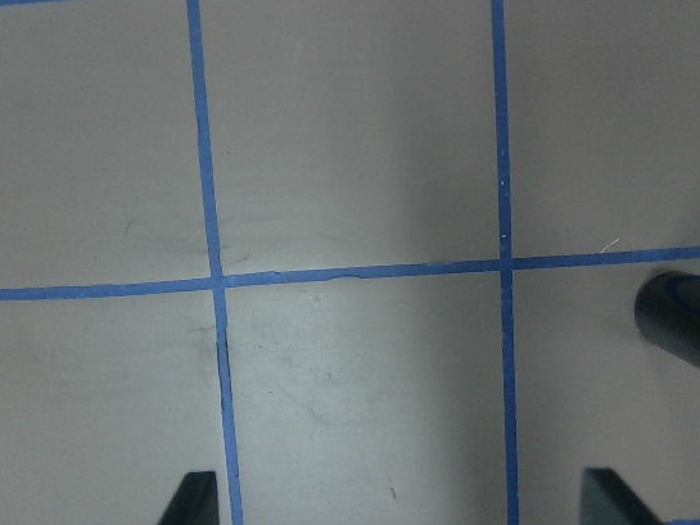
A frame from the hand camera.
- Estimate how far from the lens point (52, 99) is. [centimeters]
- 48.5 centimeters
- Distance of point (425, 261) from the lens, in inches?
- 19.4 inches
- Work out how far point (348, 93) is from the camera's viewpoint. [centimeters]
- 48.0 centimeters
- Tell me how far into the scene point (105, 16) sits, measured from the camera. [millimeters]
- 477 millimeters
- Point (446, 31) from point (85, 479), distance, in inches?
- 19.2 inches
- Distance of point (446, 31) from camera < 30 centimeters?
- no
